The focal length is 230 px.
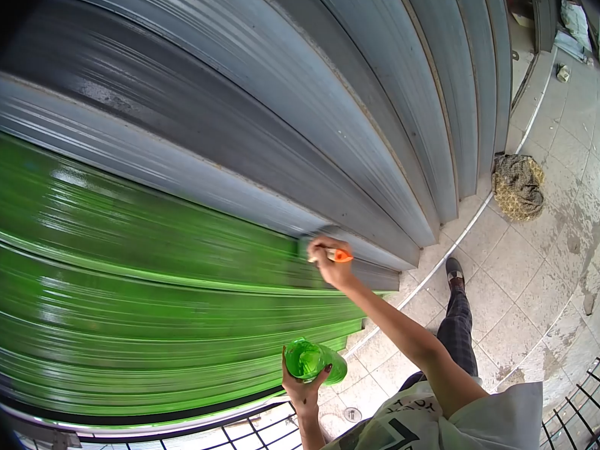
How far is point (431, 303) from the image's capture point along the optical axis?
105.5cm

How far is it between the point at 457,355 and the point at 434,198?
23.06 inches

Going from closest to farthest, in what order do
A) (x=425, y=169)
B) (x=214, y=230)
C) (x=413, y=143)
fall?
(x=214, y=230) < (x=413, y=143) < (x=425, y=169)

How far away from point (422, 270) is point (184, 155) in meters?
1.240

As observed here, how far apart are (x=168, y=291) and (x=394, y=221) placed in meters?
0.686

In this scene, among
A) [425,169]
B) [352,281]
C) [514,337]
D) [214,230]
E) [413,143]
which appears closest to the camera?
[214,230]

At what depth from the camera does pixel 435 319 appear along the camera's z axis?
1.032 meters

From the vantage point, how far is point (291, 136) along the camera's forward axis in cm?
33.8

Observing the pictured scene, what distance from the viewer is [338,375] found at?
407mm

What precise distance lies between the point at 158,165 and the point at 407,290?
49.45 inches

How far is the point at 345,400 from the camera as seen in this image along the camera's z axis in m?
1.137

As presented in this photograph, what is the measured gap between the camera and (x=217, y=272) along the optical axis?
361mm

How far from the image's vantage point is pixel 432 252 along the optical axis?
1.111 m

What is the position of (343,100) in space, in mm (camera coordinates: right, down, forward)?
(56, -172, 284)

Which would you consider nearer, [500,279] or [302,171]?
[302,171]

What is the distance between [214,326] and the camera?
0.444 m

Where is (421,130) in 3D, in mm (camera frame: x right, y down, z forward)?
(287, -229, 473)

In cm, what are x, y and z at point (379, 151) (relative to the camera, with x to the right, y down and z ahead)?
(14.3, -13.5, 39.4)

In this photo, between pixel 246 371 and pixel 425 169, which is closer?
pixel 425 169

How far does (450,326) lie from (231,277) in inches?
26.97

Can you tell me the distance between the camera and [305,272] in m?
0.519

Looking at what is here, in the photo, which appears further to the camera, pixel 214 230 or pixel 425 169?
pixel 425 169

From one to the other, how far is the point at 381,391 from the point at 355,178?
124.5 centimetres
